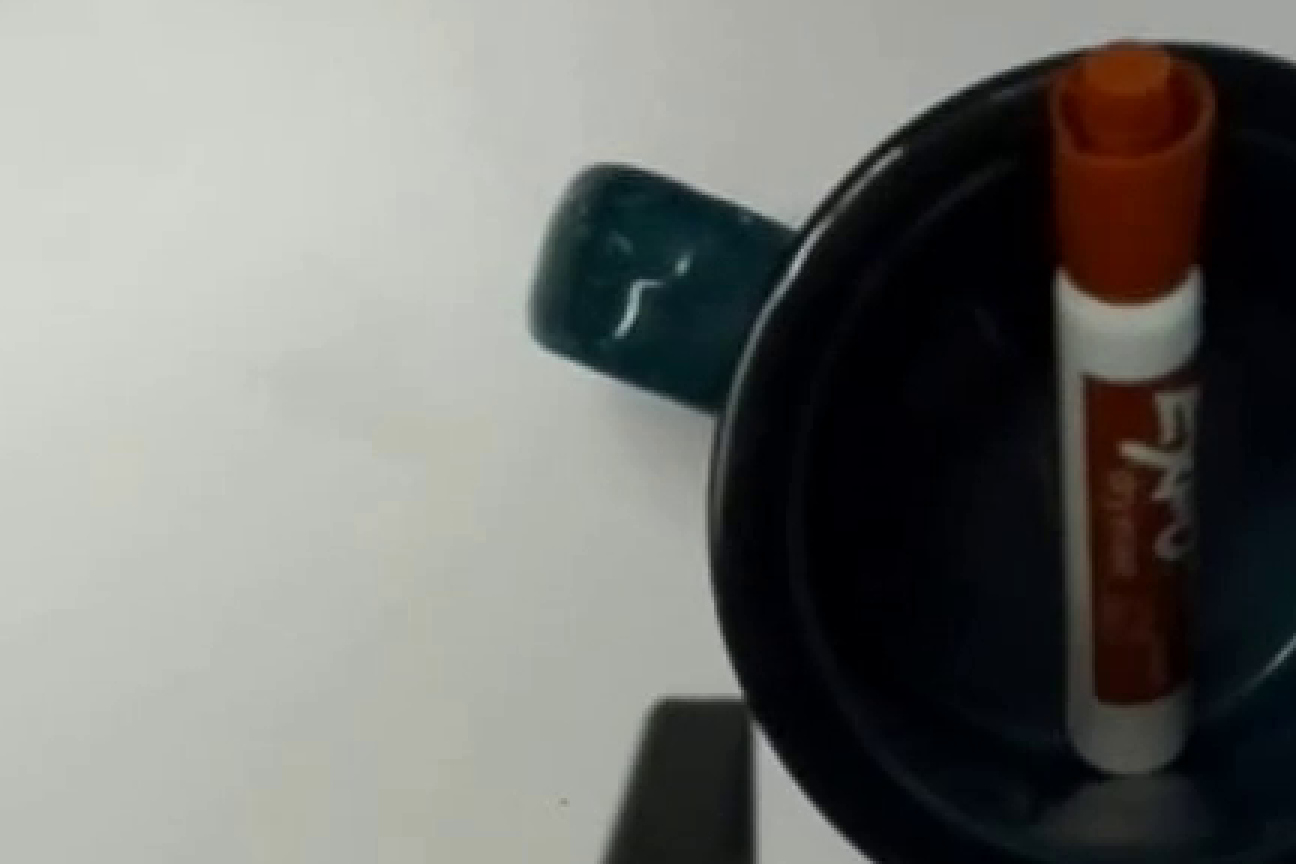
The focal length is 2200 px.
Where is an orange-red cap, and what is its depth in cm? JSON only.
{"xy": [1126, 94], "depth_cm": 22.8}
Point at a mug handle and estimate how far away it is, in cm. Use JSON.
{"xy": [658, 259], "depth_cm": 25.6}
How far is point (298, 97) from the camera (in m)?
0.331
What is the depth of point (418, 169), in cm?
33.2
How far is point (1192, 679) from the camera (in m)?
0.321
